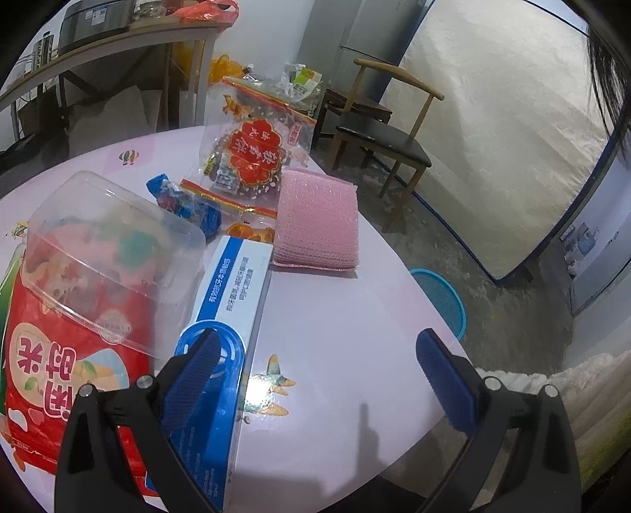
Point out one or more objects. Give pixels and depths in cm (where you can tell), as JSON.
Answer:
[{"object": "pink table", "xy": [346, 355], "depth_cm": 19.2}, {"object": "clear plastic tub", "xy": [106, 245]}, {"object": "red snack bag", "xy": [246, 158], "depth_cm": 23.1}, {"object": "blue basket", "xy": [443, 300], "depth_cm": 70.8}, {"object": "blue wrapper", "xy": [185, 201], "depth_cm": 19.1}, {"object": "wooden chair", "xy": [386, 130], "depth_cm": 92.2}]

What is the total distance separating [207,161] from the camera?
203 mm

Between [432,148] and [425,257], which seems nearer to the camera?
[425,257]

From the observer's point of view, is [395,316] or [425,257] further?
[425,257]

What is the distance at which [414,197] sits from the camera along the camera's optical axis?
1.454 m

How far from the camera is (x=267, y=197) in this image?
9.85 inches

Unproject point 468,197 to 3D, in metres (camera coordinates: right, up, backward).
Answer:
(0.885, 0.399, -1.163)

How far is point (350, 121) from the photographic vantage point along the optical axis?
850 millimetres

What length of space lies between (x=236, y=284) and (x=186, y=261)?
1.57 inches

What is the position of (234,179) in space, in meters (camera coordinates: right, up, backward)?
(-0.081, 0.088, -0.224)

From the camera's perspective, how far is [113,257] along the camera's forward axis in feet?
0.349

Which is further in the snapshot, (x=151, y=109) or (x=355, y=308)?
(x=151, y=109)

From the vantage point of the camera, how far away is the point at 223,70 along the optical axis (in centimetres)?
109.7

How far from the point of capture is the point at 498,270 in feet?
3.655

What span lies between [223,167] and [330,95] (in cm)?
132.4

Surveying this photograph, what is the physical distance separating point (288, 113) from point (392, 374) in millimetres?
290

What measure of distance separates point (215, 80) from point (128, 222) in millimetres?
1611

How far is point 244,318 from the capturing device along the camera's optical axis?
15.3 cm
